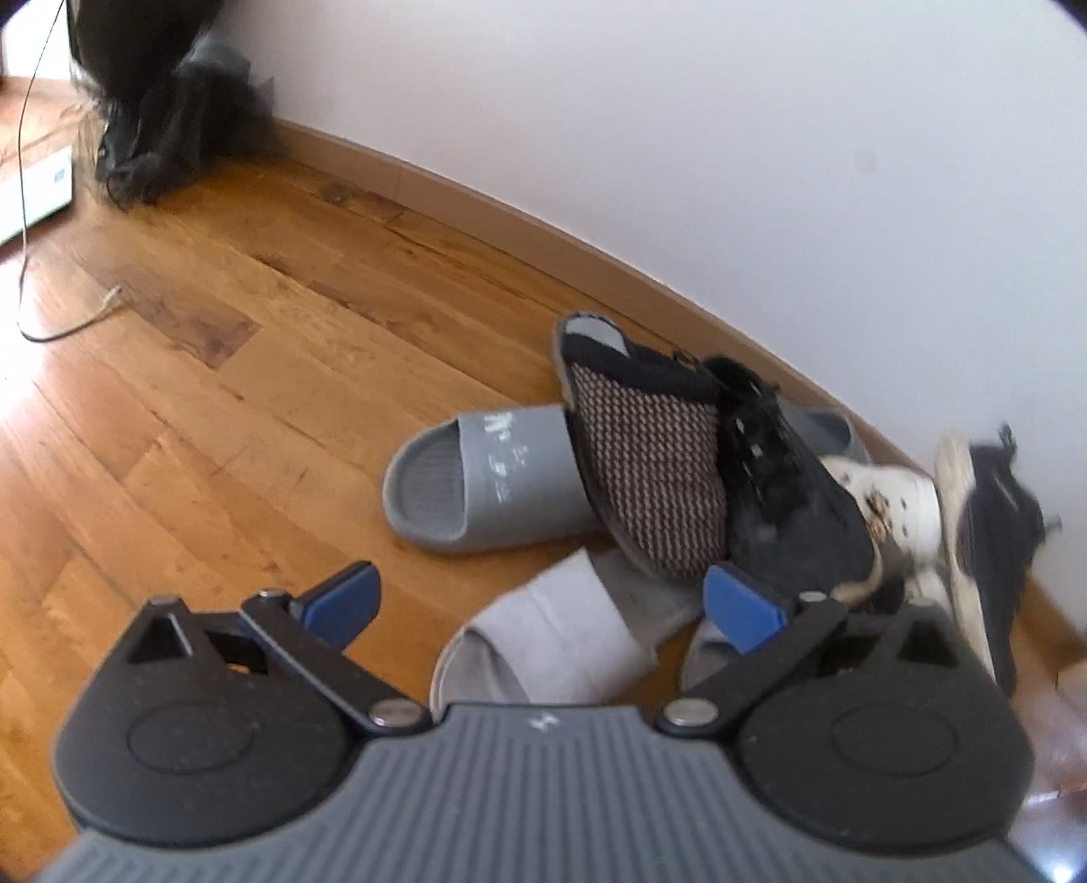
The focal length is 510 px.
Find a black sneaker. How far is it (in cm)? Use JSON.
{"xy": [798, 532], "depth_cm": 30.7}
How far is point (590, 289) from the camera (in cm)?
56.8
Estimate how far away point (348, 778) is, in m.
0.047
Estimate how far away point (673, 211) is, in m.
0.471
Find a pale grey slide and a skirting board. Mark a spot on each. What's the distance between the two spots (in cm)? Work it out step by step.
Pale grey slide: at (488, 479), depth ≈ 34.4 cm
Skirting board: at (628, 293), depth ≈ 55.3 cm
Difference across the image ≈ 23.7 cm
Depth difference = 55.3 − 34.4 = 20.9 cm
Distance = √(difference across the image² + depth difference²) = √(23.7² + 20.9²) = 31.6 cm
